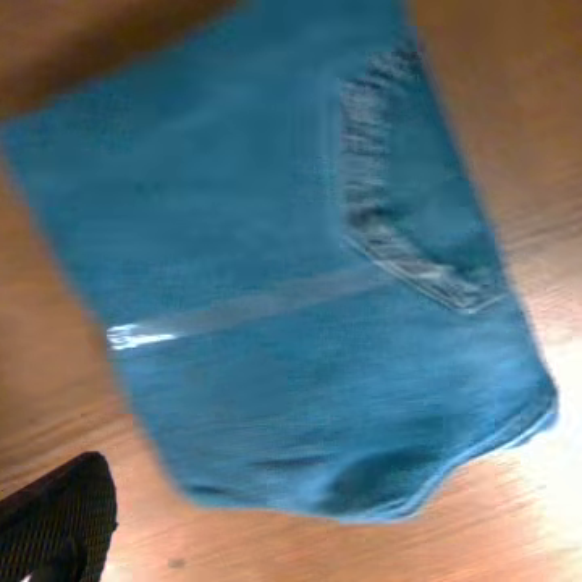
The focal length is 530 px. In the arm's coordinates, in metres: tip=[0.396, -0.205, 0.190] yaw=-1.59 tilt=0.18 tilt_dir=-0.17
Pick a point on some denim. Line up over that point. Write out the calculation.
Denim: at (291, 291)
Where the gripper would land: (327, 270)
Offset right in the picture ≈ -0.019 m
Offset up in the picture ≈ -0.012 m
Picture right, in the arm's axes = (cos(yaw), sin(yaw)) = (cos(-1.59), sin(-1.59)) = (-0.019, -1.000)
Picture up, in the arm's axes = (-sin(yaw), cos(yaw)) = (1.000, -0.019)
Move = offset right · picture right + offset up · picture up = -0.019 · (-0.019, -1.000) + (-0.012) · (1.000, -0.019) = (-0.012, 0.019) m
Goal = tip + move = (0.396, -0.205) + (-0.012, 0.019) = (0.384, -0.186) m
Distance to move = √((-0.012)² + 0.019²) = 0.022 m
Already lined up (within 0.02 m)? 0.022 ≥ 0.02, so no
